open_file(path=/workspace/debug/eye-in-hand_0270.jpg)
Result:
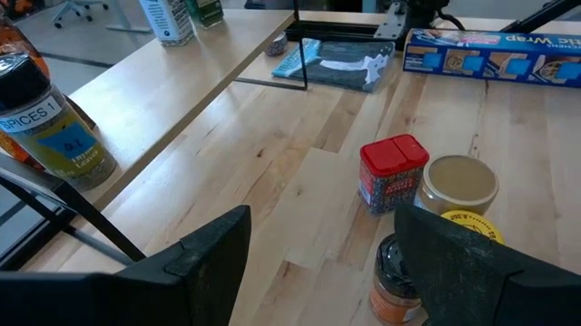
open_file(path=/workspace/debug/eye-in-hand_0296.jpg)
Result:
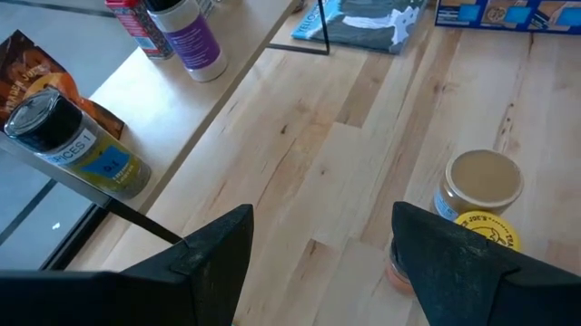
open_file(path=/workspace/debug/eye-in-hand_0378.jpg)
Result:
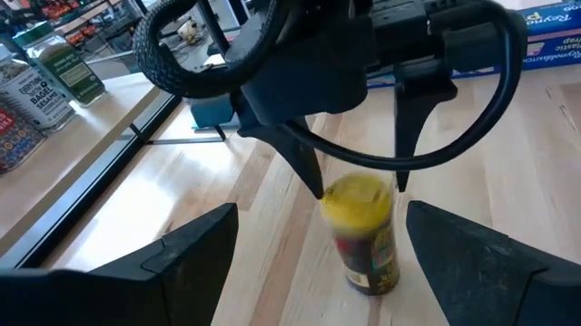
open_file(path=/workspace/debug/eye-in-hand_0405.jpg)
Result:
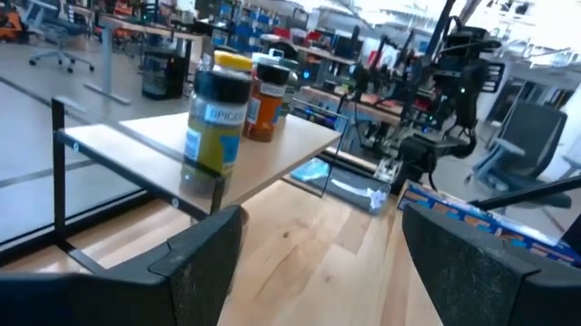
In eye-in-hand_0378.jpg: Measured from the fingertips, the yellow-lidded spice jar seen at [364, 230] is nine centimetres away.
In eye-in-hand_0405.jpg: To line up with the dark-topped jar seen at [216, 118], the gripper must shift left.
